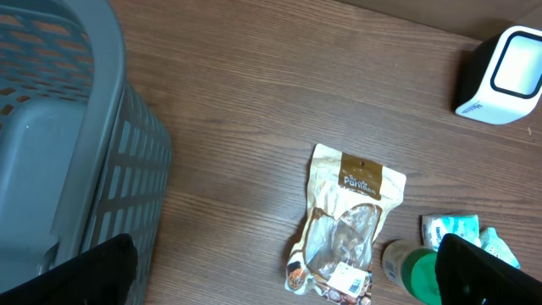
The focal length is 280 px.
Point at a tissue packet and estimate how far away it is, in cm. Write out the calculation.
Pixel: (461, 224)
Edge pixels: (422, 232), (478, 232)
Apparent size = 478 - 422 = 56 px
Actual size ~ 7.9 cm
Distance = focal length * actual size / apparent size = 280 * 7.9 / 56 = 39.5 cm
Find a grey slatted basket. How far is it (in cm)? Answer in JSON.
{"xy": [85, 141], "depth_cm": 15.2}
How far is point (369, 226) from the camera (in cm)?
40.6
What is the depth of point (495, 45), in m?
0.393
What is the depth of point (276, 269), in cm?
41.7
